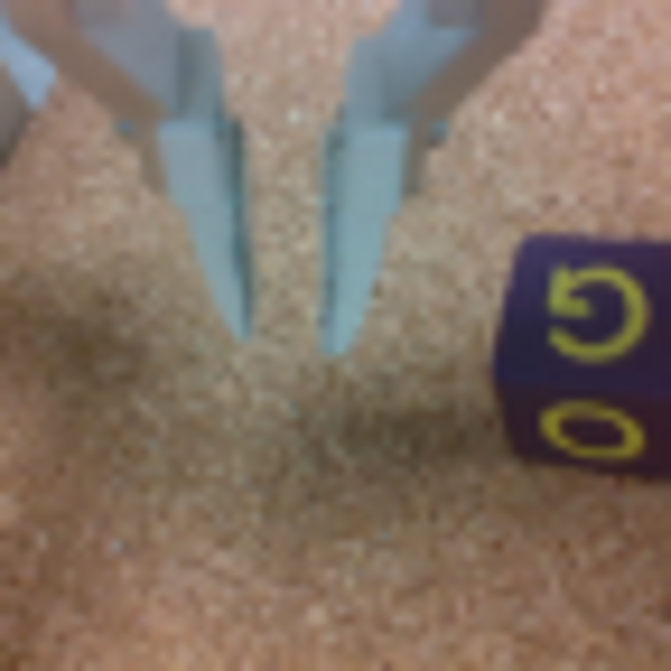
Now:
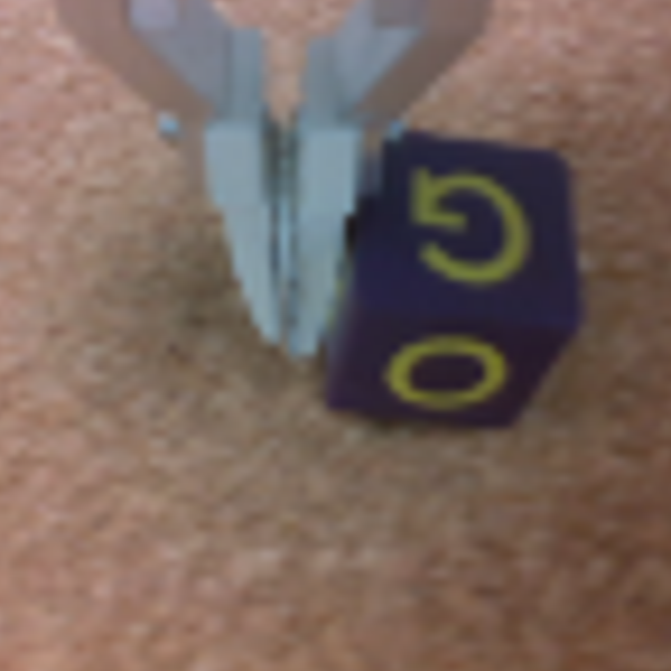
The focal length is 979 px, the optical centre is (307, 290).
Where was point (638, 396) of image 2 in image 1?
out of view
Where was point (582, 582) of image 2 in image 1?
out of view
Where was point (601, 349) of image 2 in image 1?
out of view
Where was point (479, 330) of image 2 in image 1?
moved
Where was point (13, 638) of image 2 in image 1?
out of view
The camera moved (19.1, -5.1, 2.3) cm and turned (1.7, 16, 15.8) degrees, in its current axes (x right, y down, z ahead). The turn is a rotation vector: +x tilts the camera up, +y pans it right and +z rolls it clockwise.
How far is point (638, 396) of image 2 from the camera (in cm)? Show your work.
In image 1: out of view, so can't triangulate
Depth by eye: about 16.8 cm
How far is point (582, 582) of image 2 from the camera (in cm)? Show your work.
In image 1: out of view, so can't triangulate
Depth by eye: about 15.5 cm
